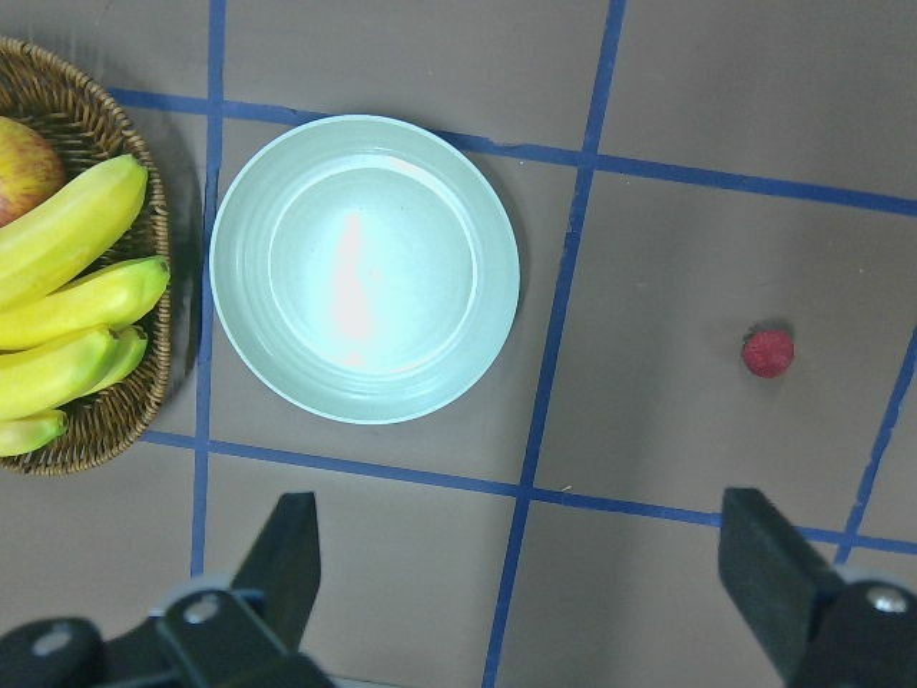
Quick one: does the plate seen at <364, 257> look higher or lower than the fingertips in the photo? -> The plate seen at <364, 257> is higher in the photo.
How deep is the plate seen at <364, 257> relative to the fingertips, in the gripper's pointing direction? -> 29.2 centimetres from the fingertips.
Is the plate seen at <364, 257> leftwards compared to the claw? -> Yes
